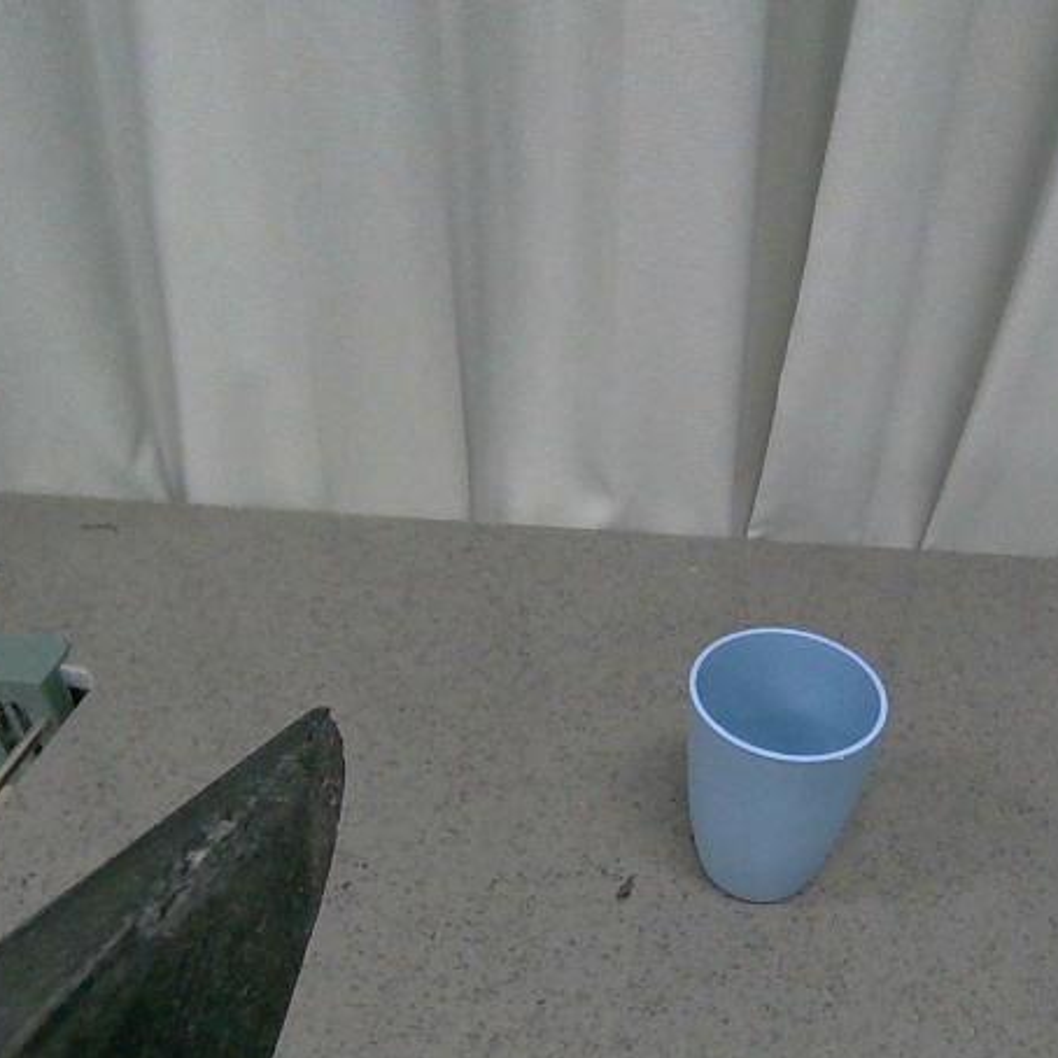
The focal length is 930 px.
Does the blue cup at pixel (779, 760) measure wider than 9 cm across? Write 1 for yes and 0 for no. 0
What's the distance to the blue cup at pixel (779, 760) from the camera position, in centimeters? Approx. 34.3 cm
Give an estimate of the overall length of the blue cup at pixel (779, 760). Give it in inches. Approx. 4.5 in
